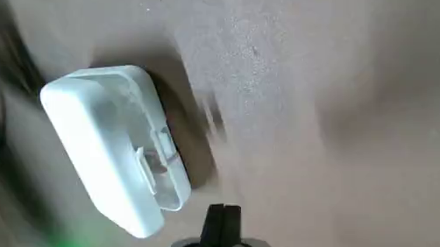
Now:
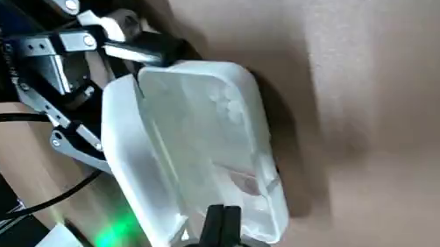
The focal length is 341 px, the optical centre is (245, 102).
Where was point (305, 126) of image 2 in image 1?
[190, 108]
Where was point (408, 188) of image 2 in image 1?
[259, 141]
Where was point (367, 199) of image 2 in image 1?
[239, 157]
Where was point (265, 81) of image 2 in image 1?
[158, 78]
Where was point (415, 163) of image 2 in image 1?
[259, 120]
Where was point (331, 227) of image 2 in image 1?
[222, 189]
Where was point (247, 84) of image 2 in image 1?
[144, 80]
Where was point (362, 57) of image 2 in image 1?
[213, 51]
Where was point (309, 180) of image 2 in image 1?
[200, 153]
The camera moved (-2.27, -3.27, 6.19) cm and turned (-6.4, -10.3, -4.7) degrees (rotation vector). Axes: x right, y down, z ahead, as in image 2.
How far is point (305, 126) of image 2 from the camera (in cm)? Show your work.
Same point in image 1: (190, 108)
Lens distortion: small
Corrected for the turn = (190, 108) rotated by (6.4, 10.3, 4.7) degrees = (253, 68)
Shift in y = 68 - 126 = -58 px
Pixels from centre = 68 - 102 = -34 px
Depth = (focal length * move down - pixels from centre * move ahead) / shift = (341 * (-3.27) - (-34) * 6.19) / (-58) = (-1115.07 - (-210.46)) / (-58) = -904.61 / (-58) = 15.6 cm
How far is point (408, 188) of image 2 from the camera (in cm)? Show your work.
Same point in image 1: (259, 141)
Lens distortion: small
Corrected for the turn = (259, 141) rotated by (6.4, 10.3, 4.7) degrees = (319, 107)
Shift in x = 319 - 408 = -89 px
Pixels from centre = 319 - 245 = 74 px
Depth = (focal length * move right - pixels from centre * move ahead) / shift = (341 * (-2.27) - 74 * 6.19) / (-89) = (-774.07 - 458.06) / (-89) = -1232.13 / (-89) = 13.8 cm
